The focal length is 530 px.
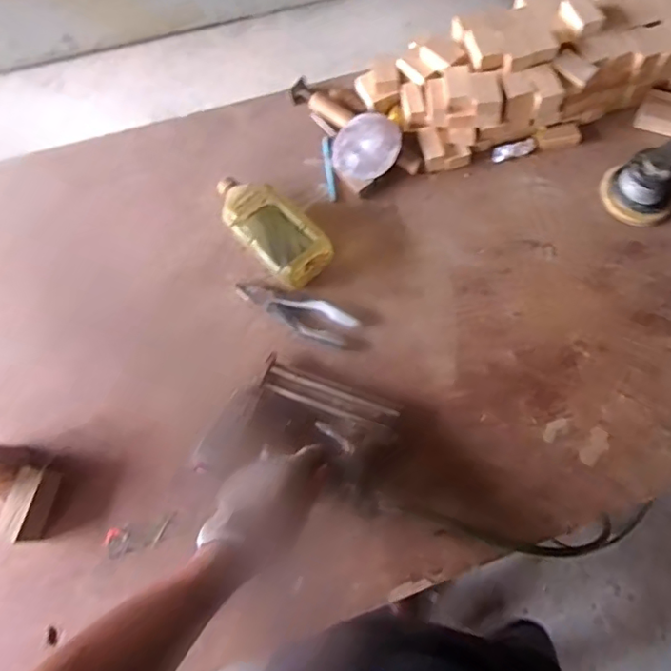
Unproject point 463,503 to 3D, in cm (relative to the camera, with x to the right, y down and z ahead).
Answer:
(16.4, 20.6, 67.4)

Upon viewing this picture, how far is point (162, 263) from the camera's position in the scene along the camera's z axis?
0.881m

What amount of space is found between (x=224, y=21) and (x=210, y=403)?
1.662 metres

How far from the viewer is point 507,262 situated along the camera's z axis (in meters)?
0.784

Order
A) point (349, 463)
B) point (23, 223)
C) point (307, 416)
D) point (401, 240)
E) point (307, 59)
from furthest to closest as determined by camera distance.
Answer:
point (307, 59)
point (23, 223)
point (401, 240)
point (307, 416)
point (349, 463)

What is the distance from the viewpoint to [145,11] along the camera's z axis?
180.5 centimetres

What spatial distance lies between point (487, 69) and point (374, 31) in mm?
1245

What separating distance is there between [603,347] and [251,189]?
0.567 m

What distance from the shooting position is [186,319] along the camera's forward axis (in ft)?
2.758

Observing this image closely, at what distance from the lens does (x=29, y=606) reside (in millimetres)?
755

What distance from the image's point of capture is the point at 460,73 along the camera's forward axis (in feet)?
2.547

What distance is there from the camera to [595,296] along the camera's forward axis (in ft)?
2.432

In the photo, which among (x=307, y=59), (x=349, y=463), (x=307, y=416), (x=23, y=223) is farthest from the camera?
(x=307, y=59)

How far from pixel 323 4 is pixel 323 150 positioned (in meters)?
1.366

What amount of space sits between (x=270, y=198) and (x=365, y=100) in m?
0.240

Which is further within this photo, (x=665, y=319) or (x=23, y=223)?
(x=23, y=223)

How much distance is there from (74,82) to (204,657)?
77.07 inches

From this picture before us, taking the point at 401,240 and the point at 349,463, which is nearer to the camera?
the point at 349,463

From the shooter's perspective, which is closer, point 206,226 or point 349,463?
point 349,463

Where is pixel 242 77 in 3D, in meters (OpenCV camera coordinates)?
(-0.336, -0.950, 1.925)

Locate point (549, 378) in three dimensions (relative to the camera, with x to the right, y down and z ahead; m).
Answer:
(0.302, 0.060, 0.719)

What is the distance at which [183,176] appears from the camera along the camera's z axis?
916 millimetres

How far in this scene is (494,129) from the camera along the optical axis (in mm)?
800
